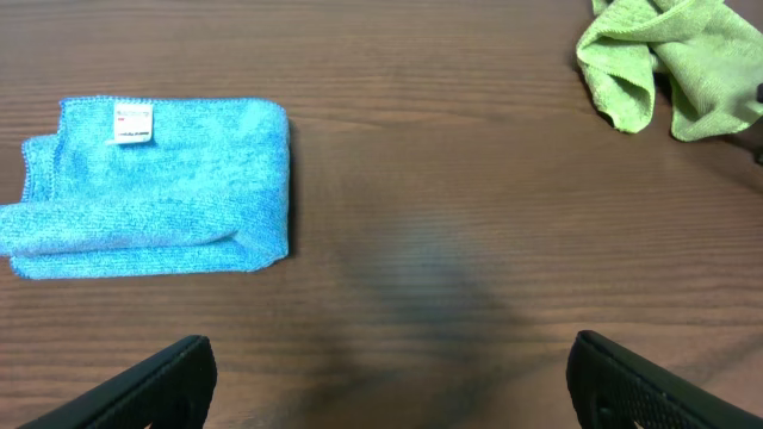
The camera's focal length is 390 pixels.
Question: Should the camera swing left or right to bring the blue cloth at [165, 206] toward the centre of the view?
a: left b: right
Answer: a

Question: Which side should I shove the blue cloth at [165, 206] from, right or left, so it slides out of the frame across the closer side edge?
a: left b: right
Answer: b

